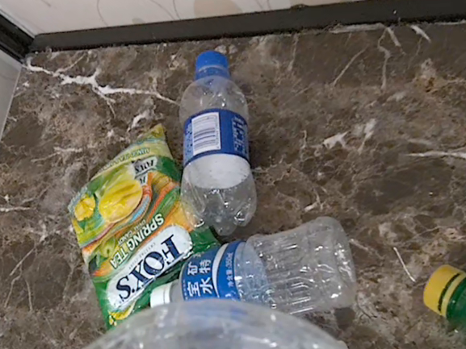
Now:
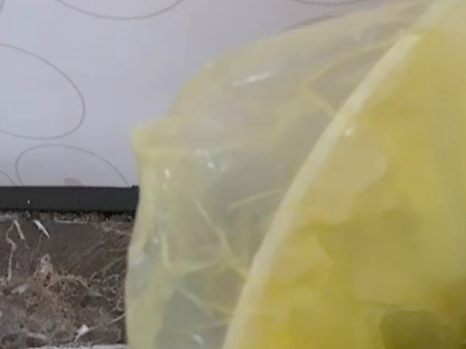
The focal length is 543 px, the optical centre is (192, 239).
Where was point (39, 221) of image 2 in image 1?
[416, 26]
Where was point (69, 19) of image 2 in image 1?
out of view
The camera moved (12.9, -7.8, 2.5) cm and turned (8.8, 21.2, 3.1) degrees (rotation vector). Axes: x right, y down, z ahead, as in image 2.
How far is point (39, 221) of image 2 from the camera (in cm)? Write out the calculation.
Match in image 1: (416, 26)
Lens distortion: small, but non-square pixels can throw off triangulation
Depth ≈ 45.9 cm
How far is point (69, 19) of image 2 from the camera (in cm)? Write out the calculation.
Match in image 1: out of view, so can't triangulate
Depth ≈ 31.1 cm
